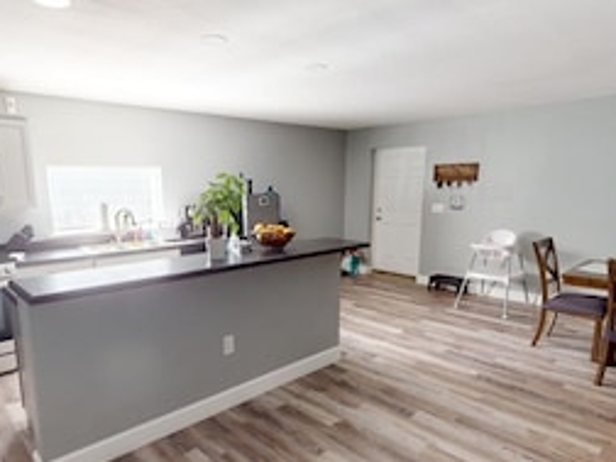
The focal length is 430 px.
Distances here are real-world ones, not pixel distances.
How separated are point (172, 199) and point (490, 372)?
3555 millimetres

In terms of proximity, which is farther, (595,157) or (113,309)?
(595,157)

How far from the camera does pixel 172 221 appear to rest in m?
4.78

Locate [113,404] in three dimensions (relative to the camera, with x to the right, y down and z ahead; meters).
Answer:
(-1.07, 0.94, 2.06)

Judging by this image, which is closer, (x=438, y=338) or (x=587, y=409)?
(x=587, y=409)

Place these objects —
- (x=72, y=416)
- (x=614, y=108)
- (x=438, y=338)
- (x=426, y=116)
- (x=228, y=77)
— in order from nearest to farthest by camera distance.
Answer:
(x=72, y=416)
(x=228, y=77)
(x=438, y=338)
(x=614, y=108)
(x=426, y=116)

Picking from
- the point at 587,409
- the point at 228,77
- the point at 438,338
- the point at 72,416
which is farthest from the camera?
the point at 438,338

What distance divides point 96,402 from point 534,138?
16.7ft

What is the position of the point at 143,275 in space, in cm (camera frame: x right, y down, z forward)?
(-89, 25, 207)

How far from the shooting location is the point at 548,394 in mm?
3013

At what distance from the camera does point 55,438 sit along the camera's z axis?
1842 millimetres

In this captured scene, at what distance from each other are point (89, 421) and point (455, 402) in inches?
88.0

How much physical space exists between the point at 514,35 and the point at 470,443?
91.2 inches

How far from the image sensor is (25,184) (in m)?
3.30

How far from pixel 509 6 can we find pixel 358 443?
2347mm

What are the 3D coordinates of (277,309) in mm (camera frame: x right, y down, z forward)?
(-276, 567, 2864)

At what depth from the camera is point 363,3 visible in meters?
2.18

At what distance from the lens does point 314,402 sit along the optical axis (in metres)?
2.72

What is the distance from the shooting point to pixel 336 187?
6.83m

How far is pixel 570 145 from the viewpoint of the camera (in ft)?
16.4

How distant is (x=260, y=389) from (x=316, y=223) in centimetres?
397

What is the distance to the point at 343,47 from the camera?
2788mm

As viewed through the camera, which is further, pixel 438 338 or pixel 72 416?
pixel 438 338
